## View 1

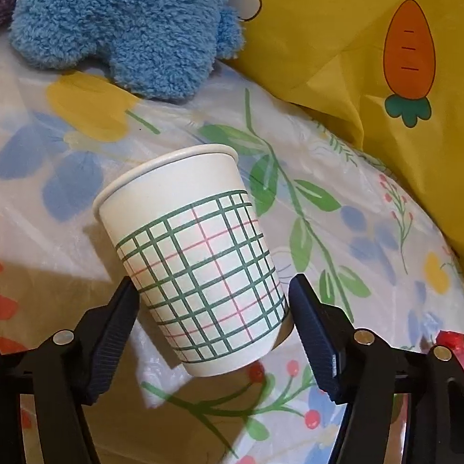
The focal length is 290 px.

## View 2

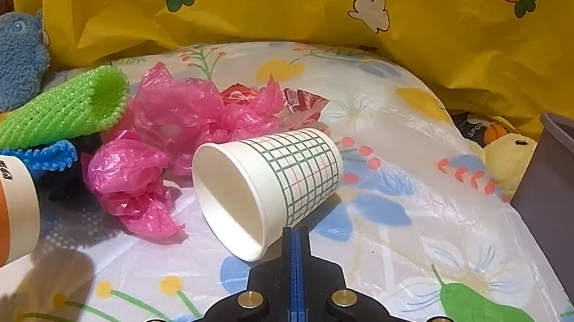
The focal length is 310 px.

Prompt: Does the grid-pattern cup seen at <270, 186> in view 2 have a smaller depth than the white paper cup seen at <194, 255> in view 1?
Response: no

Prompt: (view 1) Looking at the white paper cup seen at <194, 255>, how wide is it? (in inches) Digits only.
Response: 2.0

